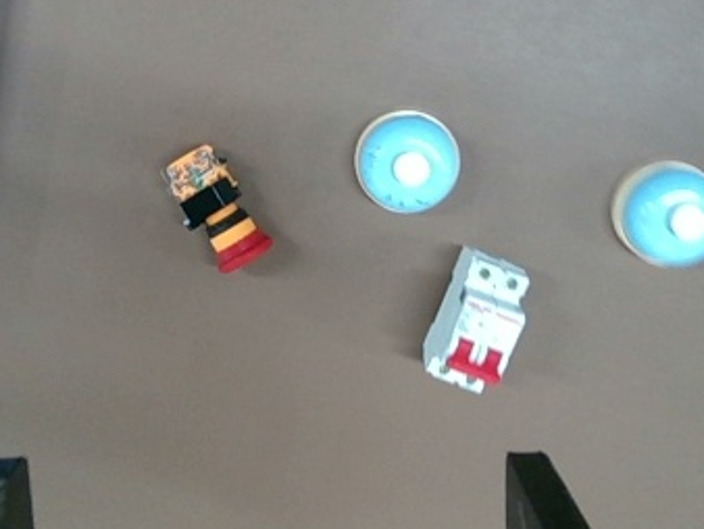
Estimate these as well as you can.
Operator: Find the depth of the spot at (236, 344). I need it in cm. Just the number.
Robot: 53.9
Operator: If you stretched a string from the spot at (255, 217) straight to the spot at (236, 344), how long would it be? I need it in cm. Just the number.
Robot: 8.7
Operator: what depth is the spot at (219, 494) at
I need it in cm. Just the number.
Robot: 56.9
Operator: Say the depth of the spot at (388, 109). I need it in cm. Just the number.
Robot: 49.6
